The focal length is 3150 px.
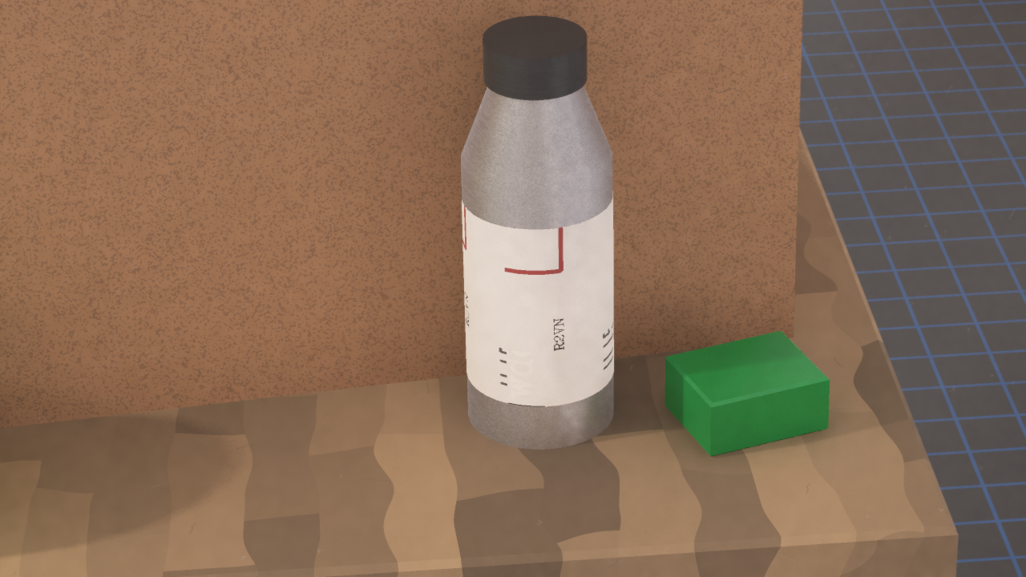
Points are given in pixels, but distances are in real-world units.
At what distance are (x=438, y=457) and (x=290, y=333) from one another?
2.49 inches

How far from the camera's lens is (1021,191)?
3.143 m

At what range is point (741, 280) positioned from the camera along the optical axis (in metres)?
0.988

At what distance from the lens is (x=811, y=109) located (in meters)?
3.316

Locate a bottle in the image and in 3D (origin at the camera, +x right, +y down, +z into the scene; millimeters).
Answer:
(538, 242), at (7, -13, 912)

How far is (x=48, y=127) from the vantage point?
0.918 m

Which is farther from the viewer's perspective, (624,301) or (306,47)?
(624,301)

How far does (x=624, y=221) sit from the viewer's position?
970 mm

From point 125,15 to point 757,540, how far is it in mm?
235

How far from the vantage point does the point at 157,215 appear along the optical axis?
0.938 m

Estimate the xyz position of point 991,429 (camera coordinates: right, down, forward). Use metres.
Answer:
(0.417, 0.123, 2.747)

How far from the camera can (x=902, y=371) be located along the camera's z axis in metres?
2.838

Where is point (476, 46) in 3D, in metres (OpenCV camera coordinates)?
(-0.011, -0.072, 0.932)

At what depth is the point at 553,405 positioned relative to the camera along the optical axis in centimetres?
93.8

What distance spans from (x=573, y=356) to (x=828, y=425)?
0.083 meters

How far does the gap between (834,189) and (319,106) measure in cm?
225.5
